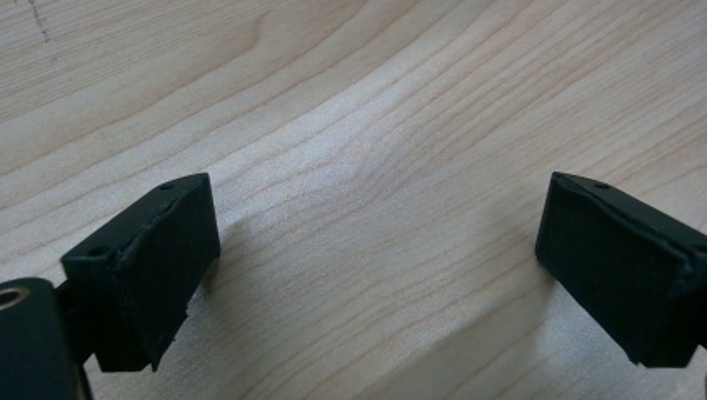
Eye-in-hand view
Tell me the distance from the camera to the spot at x=569, y=75. Answer in cm. Roughly is fine. Answer in JSON.
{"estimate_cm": 13}
is the spot at x=647, y=234 closer than 3 centimetres to the camera
Answer in JSON.
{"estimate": false}
If I'm looking through this camera, how far away is the spot at x=179, y=190 (cm)? Roughly is fine. Answer in JSON.
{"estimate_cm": 8}
